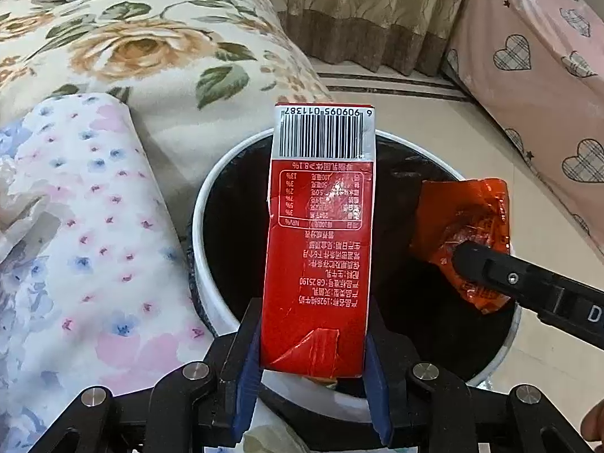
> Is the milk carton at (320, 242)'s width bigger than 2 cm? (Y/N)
Y
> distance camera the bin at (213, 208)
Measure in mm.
186 mm, roughly.
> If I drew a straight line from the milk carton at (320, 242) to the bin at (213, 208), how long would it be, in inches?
The distance is about 4.0 in.
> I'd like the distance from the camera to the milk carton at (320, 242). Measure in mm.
100 mm, roughly.
